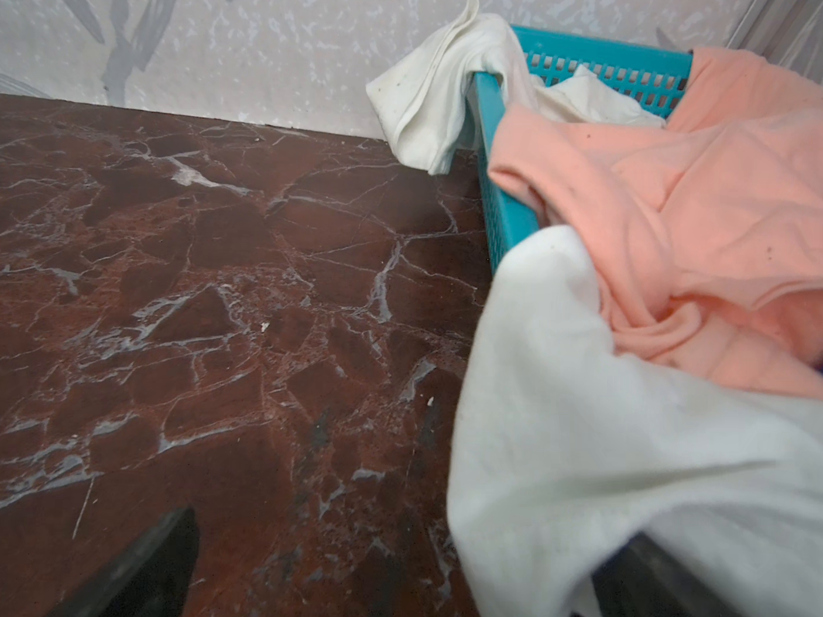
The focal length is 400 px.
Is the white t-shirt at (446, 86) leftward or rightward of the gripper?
In this image, the white t-shirt at (446, 86) sits on the gripper's right.
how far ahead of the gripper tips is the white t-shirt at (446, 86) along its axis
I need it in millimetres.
Moving straight along its axis, the tool tip reaches the level of the white t-shirt at (446, 86) after 227 millimetres.
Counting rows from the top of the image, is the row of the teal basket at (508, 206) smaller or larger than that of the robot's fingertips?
The row number is smaller for the teal basket at (508, 206).
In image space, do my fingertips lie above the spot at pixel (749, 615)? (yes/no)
Yes.
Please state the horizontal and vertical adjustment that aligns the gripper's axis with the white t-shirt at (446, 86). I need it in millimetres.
To line the gripper up with the white t-shirt at (446, 86) in its own frame, it should move 43 millimetres to the right and 87 millimetres up.
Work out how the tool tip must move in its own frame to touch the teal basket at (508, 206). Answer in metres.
Measured from the fingertips in gripper coordinates, the teal basket at (508, 206) lies 0.045 metres to the right, 0.052 metres up and 0.076 metres forward.
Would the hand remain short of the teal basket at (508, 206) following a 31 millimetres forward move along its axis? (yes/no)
Yes
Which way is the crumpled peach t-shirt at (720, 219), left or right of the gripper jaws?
From the hand's current position, the crumpled peach t-shirt at (720, 219) is to the right.
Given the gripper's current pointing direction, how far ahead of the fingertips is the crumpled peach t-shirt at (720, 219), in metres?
The remaining forward travel before the fingers are even with the crumpled peach t-shirt at (720, 219) is 0.104 metres.
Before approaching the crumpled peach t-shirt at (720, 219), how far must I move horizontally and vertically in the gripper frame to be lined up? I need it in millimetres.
In the tool frame, pointing the fingers straight at the crumpled peach t-shirt at (720, 219) calls for a shift of 147 millimetres to the right and 39 millimetres up.
